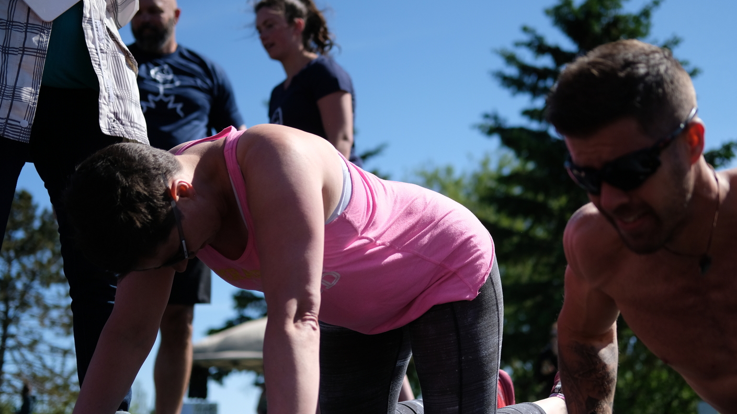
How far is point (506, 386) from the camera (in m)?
3.893
